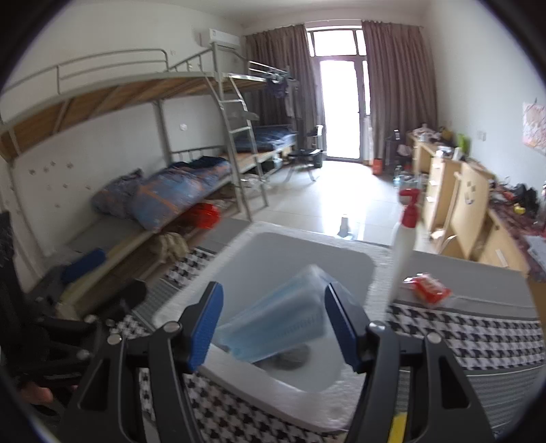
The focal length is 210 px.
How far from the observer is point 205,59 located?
7.220 ft

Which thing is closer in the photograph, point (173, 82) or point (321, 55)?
point (173, 82)

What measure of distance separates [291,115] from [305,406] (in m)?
3.56

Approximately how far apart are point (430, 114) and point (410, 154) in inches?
40.60

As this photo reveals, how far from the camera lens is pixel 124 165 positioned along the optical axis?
1764mm

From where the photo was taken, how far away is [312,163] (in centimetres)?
327.1

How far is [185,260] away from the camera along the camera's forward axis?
18.79 inches

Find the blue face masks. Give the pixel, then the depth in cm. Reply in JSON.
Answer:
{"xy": [273, 324], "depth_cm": 12.6}

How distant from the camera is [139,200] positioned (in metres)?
1.14

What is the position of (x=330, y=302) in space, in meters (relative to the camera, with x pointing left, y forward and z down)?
(-0.029, 0.100, 0.036)

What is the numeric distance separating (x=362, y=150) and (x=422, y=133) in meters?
1.38

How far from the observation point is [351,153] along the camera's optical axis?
3442 millimetres

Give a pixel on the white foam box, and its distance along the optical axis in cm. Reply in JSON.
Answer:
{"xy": [345, 250], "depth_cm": 20.8}

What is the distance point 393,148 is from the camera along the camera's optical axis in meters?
2.54

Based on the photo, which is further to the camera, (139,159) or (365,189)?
(365,189)

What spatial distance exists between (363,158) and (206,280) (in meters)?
3.85

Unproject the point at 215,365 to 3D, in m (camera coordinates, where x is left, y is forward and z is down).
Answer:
(0.040, 0.118, 0.092)

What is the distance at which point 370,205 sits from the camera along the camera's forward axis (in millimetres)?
2146

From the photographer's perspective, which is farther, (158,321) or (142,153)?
(142,153)
